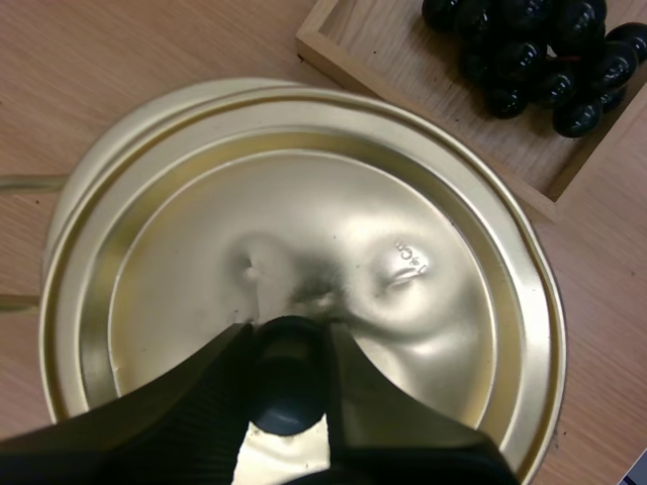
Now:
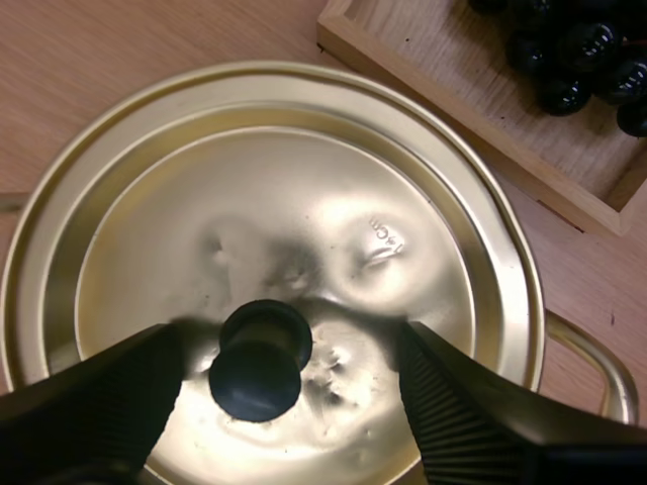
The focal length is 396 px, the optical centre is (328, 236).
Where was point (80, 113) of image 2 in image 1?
[89, 112]
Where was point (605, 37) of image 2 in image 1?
[530, 54]
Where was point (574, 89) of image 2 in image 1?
[514, 96]
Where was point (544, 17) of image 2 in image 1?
[483, 36]
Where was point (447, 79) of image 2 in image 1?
[409, 86]
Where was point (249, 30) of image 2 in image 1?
[239, 42]
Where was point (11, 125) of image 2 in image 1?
[29, 122]
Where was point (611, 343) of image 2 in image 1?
hidden
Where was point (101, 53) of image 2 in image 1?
[110, 60]
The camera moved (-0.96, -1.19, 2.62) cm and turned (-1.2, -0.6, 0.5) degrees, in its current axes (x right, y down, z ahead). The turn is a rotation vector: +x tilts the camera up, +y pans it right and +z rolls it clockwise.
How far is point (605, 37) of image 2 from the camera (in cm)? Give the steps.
Same point in image 1: (530, 54)
Lens distortion: small
With the camera's turn undone = (530, 54) rotated by (1.2, 0.6, -0.5) degrees = (536, 41)
Disparity in x = 536 - 605 = -69 px
Pixels from centre = 536 - 328 = 208 px
Depth = (focal length * move right - pixels from centre * move ahead) / disparity = (396 * (-0.96) - 208 * 2.62) / (-69) = (-380.16 - 544.96) / (-69) = -925.12 / (-69) = 13.4 cm
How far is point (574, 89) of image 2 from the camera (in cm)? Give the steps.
Same point in image 1: (514, 96)
Lens distortion: small
With the camera's turn undone = (514, 96) rotated by (1.2, 0.6, -0.5) degrees = (519, 84)
Disparity in x = 519 - 574 = -55 px
Pixels from centre = 519 - 328 = 191 px
Depth = (focal length * move right - pixels from centre * move ahead) / disparity = (396 * (-0.96) - 191 * 2.62) / (-55) = (-380.16 - 500.42) / (-55) = -880.58 / (-55) = 16.0 cm
